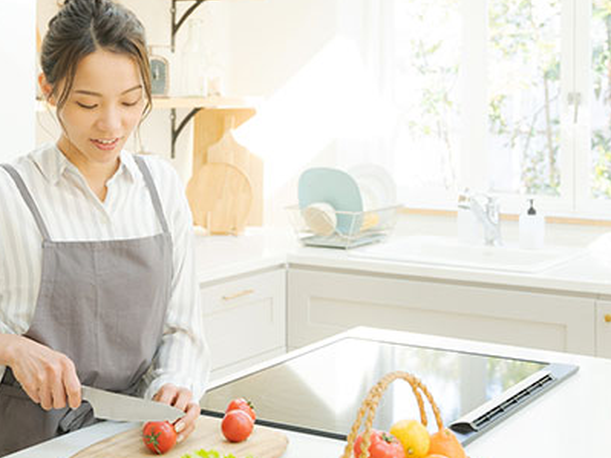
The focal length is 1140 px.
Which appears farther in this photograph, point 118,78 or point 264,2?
point 264,2

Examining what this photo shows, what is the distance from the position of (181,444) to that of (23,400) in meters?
0.32

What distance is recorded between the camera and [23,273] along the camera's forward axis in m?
1.82

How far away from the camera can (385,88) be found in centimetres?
448

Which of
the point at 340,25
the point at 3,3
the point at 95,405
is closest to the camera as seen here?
the point at 95,405

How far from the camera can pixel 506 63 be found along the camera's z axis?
4.23m

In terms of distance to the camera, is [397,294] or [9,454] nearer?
[9,454]

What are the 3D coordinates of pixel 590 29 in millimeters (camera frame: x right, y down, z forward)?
(990, -694, 4050)

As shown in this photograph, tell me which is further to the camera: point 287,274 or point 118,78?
point 287,274

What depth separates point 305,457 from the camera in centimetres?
173

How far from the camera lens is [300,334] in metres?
3.82

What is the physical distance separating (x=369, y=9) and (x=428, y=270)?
4.38 feet

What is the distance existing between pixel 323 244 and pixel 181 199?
6.28ft

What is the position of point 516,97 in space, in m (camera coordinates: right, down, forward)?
(0.77, -0.48, 4.23)

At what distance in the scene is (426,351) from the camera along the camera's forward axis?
243 cm

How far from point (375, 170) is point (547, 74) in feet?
2.29

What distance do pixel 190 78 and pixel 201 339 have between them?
2.25m

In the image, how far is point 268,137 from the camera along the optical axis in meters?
4.55

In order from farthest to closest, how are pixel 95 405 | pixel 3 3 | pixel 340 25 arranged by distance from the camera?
pixel 340 25 > pixel 3 3 > pixel 95 405

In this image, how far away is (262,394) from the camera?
2.06 meters

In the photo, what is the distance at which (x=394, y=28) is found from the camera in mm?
4447

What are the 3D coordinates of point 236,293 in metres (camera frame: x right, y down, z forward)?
(-0.22, 0.20, 3.55)

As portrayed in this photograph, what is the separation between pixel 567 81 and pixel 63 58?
268 centimetres
